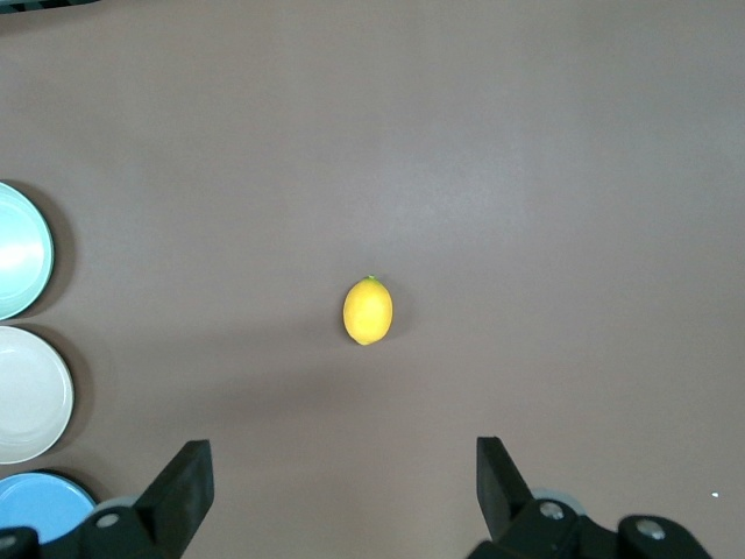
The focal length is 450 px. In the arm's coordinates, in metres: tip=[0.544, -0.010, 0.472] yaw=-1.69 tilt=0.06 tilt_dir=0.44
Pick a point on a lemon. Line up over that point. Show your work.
Lemon: at (368, 303)
Going straight down, the gripper lands at: (374, 307)
Error right in the picture ≈ -0.008 m
Error up in the picture ≈ 0.005 m
Picture right, in the arm's axes = (cos(yaw), sin(yaw)) = (cos(-1.69), sin(-1.69)) = (-0.119, -0.993)
Picture up, in the arm's axes = (-sin(yaw), cos(yaw)) = (0.993, -0.119)
Move = error right × picture right + error up × picture up = -0.008 × (-0.119, -0.993) + 0.005 × (0.993, -0.119) = (0.006, 0.007) m
New position = tip + move = (0.544, -0.010) + (0.006, 0.007) = (0.550, -0.003) m
Distance to move = √(0.006² + 0.007²) = 0.009 m
Lined up already (within 0.02 m)? 0.009 < 0.02, so yes
